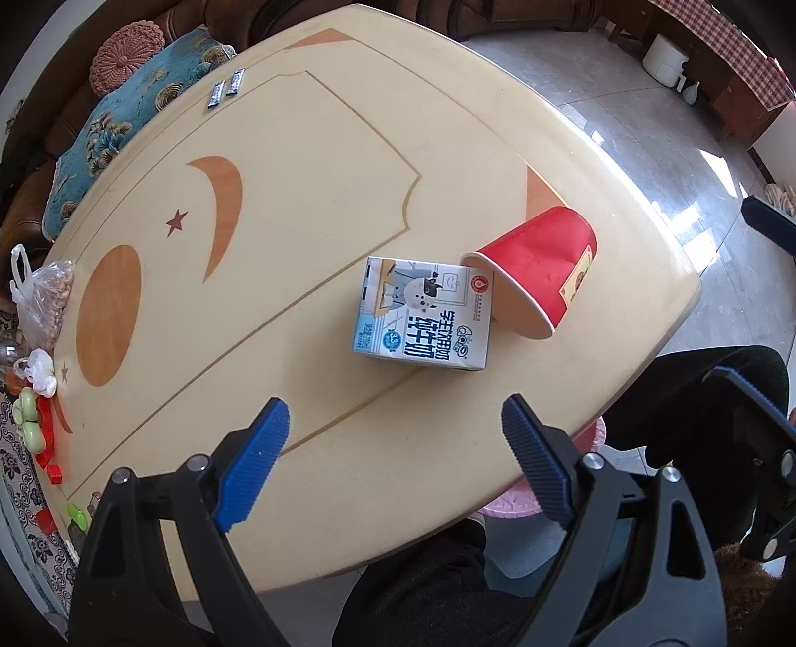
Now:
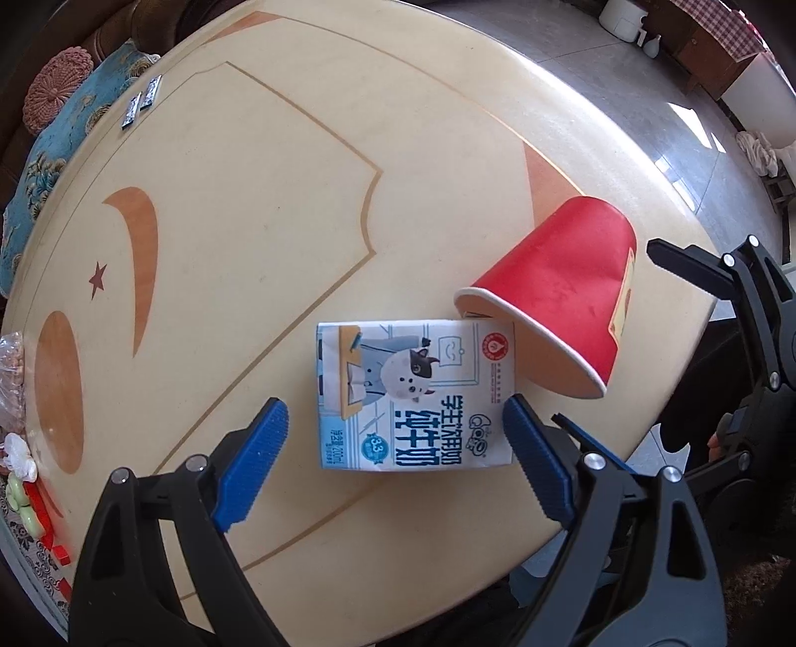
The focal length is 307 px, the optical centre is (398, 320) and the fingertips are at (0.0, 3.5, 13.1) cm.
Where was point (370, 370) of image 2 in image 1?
[397, 288]
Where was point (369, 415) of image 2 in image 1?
[392, 317]
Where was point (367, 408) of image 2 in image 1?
[391, 312]
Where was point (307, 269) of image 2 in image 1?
[360, 232]
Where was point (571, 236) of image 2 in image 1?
[544, 230]
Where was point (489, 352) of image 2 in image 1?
[475, 286]
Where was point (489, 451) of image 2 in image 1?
[469, 354]
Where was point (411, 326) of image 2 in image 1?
[427, 264]
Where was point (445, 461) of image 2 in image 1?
[438, 356]
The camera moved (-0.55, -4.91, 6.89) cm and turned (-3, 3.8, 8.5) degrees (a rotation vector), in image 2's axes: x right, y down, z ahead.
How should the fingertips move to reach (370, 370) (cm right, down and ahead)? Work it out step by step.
In image 1: (397, 288)
Lens distortion: small
Corrected for the turn = (397, 288) rotated by (3, -3.8, -8.5) degrees = (371, 274)
Parallax in y = 274 - 370 = -96 px
Pixels from centre = 274 - 320 = -46 px
Depth = (focal length * move down - pixels from centre * move ahead) / parallax = (307 * (-4.91) - (-46) * 6.89) / (-96) = (-1507.37 - (-316.94)) / (-96) = -1190.43 / (-96) = 12.4 cm
Right of the camera = (x - centre x) * depth / focal length = (370 - 398) * 12.4 / 307 = -1.1 cm
Down from the camera = (y - centre y) * depth / focal length = (370 - 320) * 12.4 / 307 = 2.0 cm
Offset = (right, down, depth) - fingertips = (-1.1, 2.0, 12.4) - (0.0, 3.5, 13.1) = (-1.1, -1.5, -0.7) cm
Would closing now pinch that exact spot? maybe
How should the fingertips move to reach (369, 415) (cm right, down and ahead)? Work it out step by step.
In image 1: (392, 317)
Lens distortion: small
Corrected for the turn = (392, 317) rotated by (3, -3.8, -8.5) degrees = (370, 303)
Parallax in y = 303 - 415 = -112 px
Pixels from centre = 303 - 320 = -17 px
Depth = (focal length * move down - pixels from centre * move ahead) / parallax = (307 * (-4.91) - (-17) * 6.89) / (-112) = (-1507.37 - (-117.13)) / (-112) = -1390.24 / (-112) = 12.4 cm
Right of the camera ≈ -1.2 cm
Down from the camera ≈ 4.0 cm
Offset = (right, down, depth) - fingertips = (-1.2, 4.0, 12.4) - (0.0, 3.5, 13.1) = (-1.2, 0.5, -0.7) cm
Would closing now pinch that exact spot? yes
